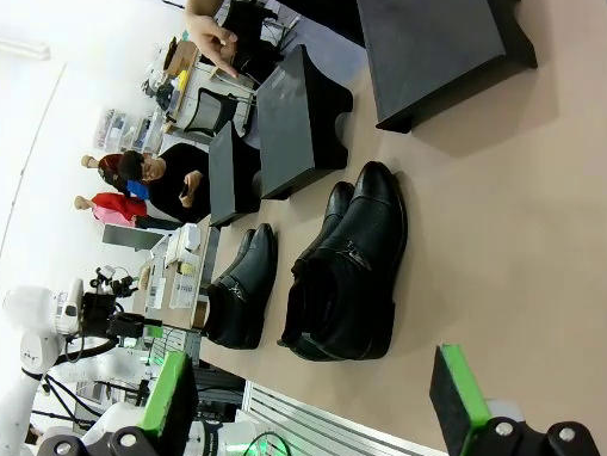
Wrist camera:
Which one is closer to the lens, pixel (18, 220) or pixel (445, 253), in this image?
[a] pixel (18, 220)
[b] pixel (445, 253)
Answer: b
From where the camera is, is pixel (511, 214) the more distant one compared to pixel (183, 293)?
[a] No
[b] Yes
Answer: a
distance from pixel (329, 312) to pixel (236, 240)?
[a] 69.4 centimeters
[b] 45.1 centimeters
[c] 106.8 centimeters
[d] 164.3 centimeters
Answer: a
Between pixel (236, 240) and pixel (329, 312), which is nearer the lens?
[a] pixel (329, 312)
[b] pixel (236, 240)
Answer: a
Check: pixel (389, 151) nearer than 40 centimeters to camera?
[a] No
[b] Yes
Answer: a
How far is pixel (389, 151) away from pixel (511, 214)?
[a] 52.0 centimeters
[b] 25.6 centimeters
Answer: b
